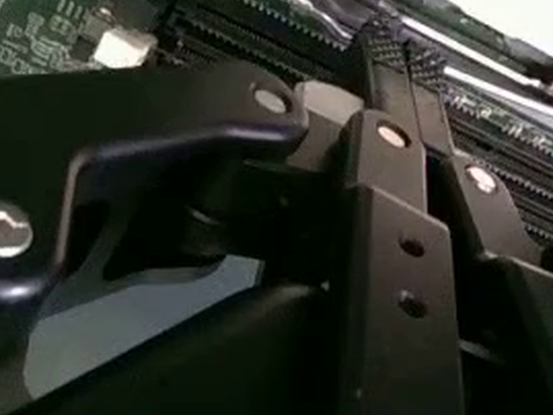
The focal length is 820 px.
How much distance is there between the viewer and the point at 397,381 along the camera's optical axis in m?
0.072

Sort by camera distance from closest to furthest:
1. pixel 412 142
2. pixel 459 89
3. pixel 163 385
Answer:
pixel 163 385 → pixel 412 142 → pixel 459 89

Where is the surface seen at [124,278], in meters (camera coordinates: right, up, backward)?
(-0.019, -0.009, -0.105)

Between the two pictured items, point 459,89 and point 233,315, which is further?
point 459,89

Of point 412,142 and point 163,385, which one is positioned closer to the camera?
point 163,385

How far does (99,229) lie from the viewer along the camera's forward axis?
0.097 m

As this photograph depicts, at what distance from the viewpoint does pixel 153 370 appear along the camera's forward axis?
0.072 m

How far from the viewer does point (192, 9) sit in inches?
6.16

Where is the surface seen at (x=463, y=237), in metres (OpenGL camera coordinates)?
(0.025, -0.004, -0.109)

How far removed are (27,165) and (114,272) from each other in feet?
0.082

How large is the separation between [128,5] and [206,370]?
9.0 cm

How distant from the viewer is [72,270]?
0.312ft

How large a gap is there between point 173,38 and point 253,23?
16mm

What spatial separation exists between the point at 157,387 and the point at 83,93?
0.131ft

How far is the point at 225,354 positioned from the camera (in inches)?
3.04

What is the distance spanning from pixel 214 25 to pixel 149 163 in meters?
0.071

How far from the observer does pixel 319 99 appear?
5.12 inches

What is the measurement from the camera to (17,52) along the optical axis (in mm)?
174

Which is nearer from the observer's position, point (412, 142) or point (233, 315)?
point (233, 315)

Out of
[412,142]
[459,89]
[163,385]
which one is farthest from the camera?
[459,89]

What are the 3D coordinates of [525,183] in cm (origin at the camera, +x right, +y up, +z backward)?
(5.6, 0.5, -18.1)

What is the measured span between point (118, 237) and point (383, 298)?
0.037 metres

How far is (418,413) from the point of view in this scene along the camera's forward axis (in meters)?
0.070
